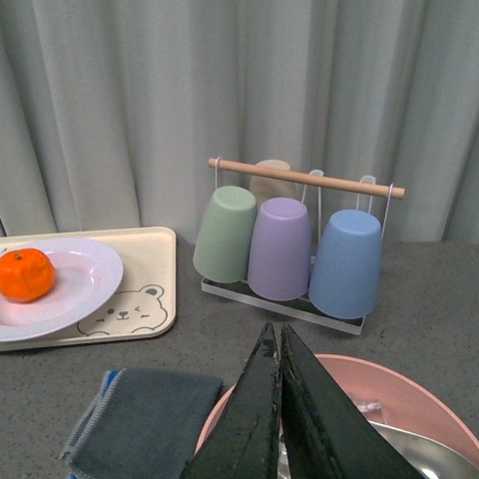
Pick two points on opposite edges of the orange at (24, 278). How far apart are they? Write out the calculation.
True size ≈ 7.2 cm
Edge pixels: (24, 248), (24, 301)
Size in the image = 301 - 248 = 53 px
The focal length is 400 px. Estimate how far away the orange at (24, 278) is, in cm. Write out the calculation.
Depth = focal length × true size / size in the image = 400 × 7.2 / 53 = 54.3 cm
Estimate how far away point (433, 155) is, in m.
0.637
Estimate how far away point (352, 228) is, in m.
0.410
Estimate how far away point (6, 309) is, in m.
0.536
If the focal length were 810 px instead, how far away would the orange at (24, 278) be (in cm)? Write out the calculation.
Depth = focal length × true size / size in the image = 810 × 7.2 / 53 = 110.0 cm
